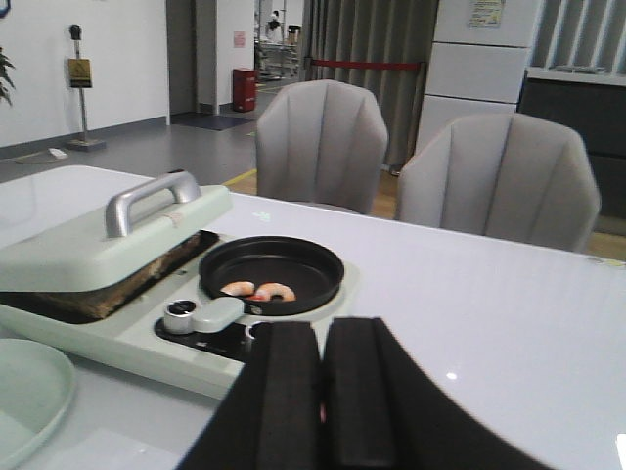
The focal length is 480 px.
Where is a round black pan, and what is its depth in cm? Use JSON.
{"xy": [296, 263], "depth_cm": 60.3}
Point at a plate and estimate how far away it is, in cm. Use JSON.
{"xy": [37, 376], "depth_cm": 45.7}
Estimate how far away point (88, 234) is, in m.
0.49
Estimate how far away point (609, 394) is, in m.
0.50
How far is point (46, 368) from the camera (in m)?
0.46
